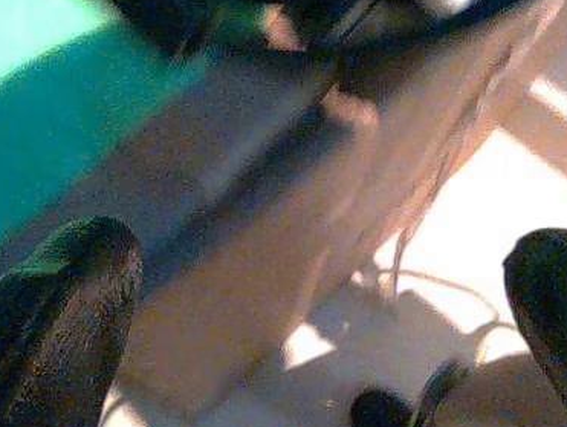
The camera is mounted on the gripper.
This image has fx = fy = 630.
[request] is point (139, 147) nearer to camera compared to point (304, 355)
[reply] Yes.
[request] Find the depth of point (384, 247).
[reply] 72.1 cm.
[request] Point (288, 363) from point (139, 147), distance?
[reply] 53.8 cm.
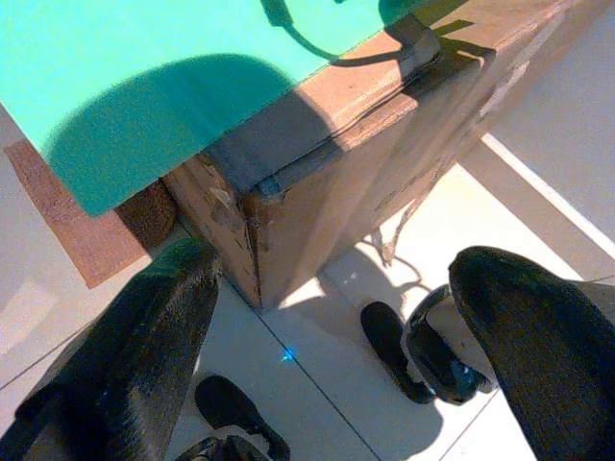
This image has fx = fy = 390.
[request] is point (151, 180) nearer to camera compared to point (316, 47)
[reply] Yes.
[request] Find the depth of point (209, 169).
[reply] 19.6 cm.
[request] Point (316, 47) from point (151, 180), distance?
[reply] 11.0 cm.
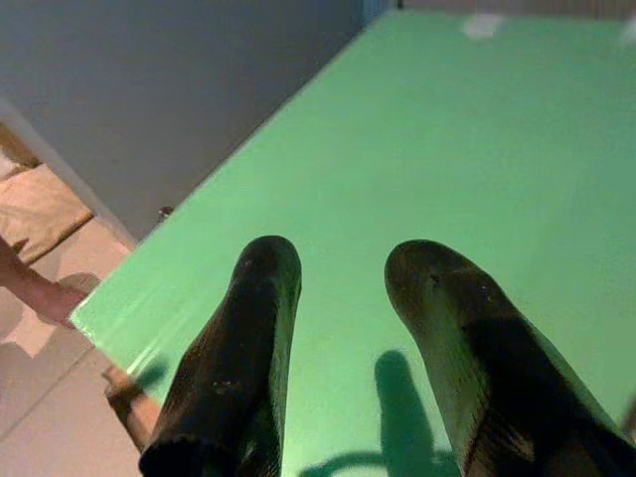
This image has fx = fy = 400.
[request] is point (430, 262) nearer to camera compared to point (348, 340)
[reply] Yes.
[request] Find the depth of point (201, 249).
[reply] 24.6 cm.
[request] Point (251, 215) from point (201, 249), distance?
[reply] 3.8 cm.
